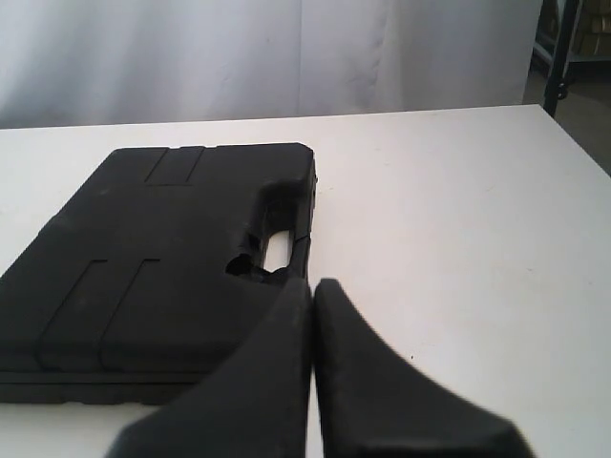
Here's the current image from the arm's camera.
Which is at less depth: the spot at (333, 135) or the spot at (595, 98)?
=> The spot at (333, 135) is nearer.
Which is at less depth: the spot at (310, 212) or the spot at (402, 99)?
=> The spot at (310, 212) is nearer.
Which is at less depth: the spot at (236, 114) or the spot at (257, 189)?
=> The spot at (257, 189) is nearer.
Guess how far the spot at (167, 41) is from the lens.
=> Roughly 79.0 cm from the viewpoint.
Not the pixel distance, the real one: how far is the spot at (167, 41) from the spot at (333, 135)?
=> It's about 36.3 cm.
